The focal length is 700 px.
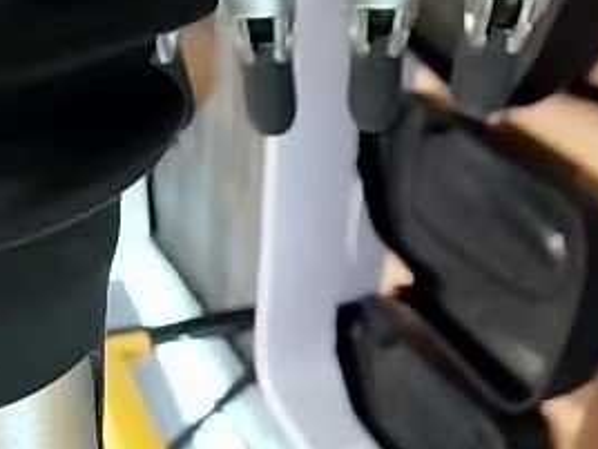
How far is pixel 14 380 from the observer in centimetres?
7.2

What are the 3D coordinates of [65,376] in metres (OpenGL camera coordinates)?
(-0.025, -0.016, -0.077)

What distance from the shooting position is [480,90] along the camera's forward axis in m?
0.166

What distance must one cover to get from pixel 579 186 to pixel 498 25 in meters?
0.254

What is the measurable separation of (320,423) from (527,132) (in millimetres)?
315

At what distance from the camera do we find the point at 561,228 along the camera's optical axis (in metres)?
0.372

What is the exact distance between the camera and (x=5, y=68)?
0.053m

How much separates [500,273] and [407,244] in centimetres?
9.8

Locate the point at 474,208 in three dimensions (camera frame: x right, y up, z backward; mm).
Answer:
(110, 10, -436)

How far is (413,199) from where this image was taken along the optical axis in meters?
0.490

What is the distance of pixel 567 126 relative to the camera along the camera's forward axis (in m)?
0.373

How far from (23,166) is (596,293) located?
13.93 inches

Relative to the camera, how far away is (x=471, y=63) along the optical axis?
16.0cm

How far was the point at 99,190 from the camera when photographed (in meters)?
0.063

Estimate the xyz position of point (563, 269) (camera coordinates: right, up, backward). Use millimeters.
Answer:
(143, -24, -372)

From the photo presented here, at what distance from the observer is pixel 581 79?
359mm
